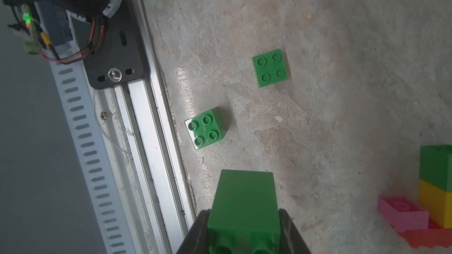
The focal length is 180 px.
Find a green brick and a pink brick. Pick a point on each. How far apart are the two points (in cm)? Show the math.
Green brick: at (244, 219), depth ≈ 7.9 cm
Pink brick: at (406, 216), depth ≈ 20.1 cm
Offset across the image ≈ 19.0 cm
Depth offset = 20.1 - 7.9 = 12.2 cm
Distance = √(offset across the image² + depth offset²) = √(19.0² + 12.2²) = 22.6 cm
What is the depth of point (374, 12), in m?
0.214
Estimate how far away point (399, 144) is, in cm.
22.4
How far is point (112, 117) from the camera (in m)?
0.236
